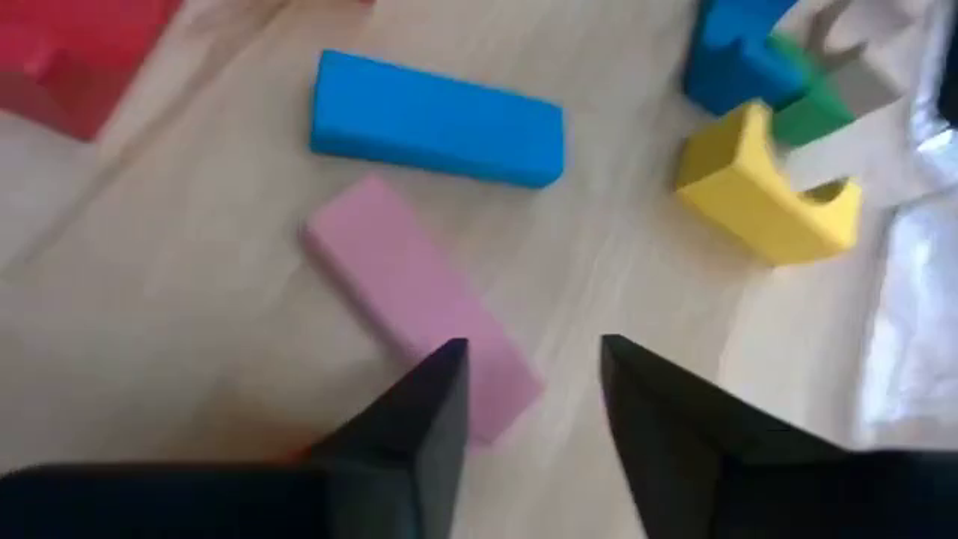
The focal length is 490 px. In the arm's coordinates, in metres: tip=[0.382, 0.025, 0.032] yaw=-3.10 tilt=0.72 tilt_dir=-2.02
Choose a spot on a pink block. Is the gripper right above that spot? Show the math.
Pink block: at (422, 312)
Spot straight below the gripper: (473, 364)
Gap right in the image ≈ -0.016 m
Gap up in the image ≈ 0.014 m
Image right, in the arm's axes = (cos(yaw), sin(yaw)) = (cos(-3.10), sin(-3.10)) = (-0.999, -0.042)
Image up, in the arm's axes = (-sin(yaw), cos(yaw)) = (0.042, -0.999)
Move = gap right × image right + gap up × image up = -0.016 × (-0.999, -0.042) + 0.014 × (0.042, -0.999) = (0.017, -0.013) m
Goal = tip + move = (0.382, 0.025) + (0.017, -0.013) = (0.399, 0.012) m
Distance to move = √(0.017² + (-0.013)²) = 0.021 m
Lined up (within 0.02 m)? 0.021 ≥ 0.02, so no
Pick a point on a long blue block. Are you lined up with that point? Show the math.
Long blue block: at (436, 122)
Spot straight below the gripper: (473, 364)
Gap right in the image ≈ -0.018 m
Gap up in the image ≈ 0.066 m
Image right, in the arm's axes = (cos(yaw), sin(yaw)) = (cos(-3.10), sin(-3.10)) = (-0.999, -0.042)
Image up, in the arm's axes = (-sin(yaw), cos(yaw)) = (0.042, -0.999)
Move = gap right × image right + gap up × image up = -0.018 × (-0.999, -0.042) + 0.066 × (0.042, -0.999) = (0.021, -0.065) m
Goal = tip + move = (0.382, 0.025) + (0.021, -0.065) = (0.403, -0.040) m
Distance to move = √(0.021² + (-0.065)²) = 0.068 m
Lined up (within 0.02 m)? 0.068 ≥ 0.02, so no
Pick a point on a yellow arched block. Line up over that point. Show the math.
Yellow arched block: at (761, 189)
Spot straight below the gripper: (473, 364)
Gap right in the image ≈ 0.095 m
Gap up in the image ≈ 0.060 m
Image right, in the arm's axes = (cos(yaw), sin(yaw)) = (cos(-3.10), sin(-3.10)) = (-0.999, -0.042)
Image up, in the arm's axes = (-sin(yaw), cos(yaw)) = (0.042, -0.999)
Move = gap right × image right + gap up × image up = 0.095 × (-0.999, -0.042) + 0.060 × (0.042, -0.999) = (-0.092, -0.064) m
Goal = tip + move = (0.382, 0.025) + (-0.092, -0.064) = (0.290, -0.039) m
Distance to move = √((-0.092)² + (-0.064)²) = 0.112 m
Lined up already (within 0.02 m)? 0.112 ≥ 0.02, so no
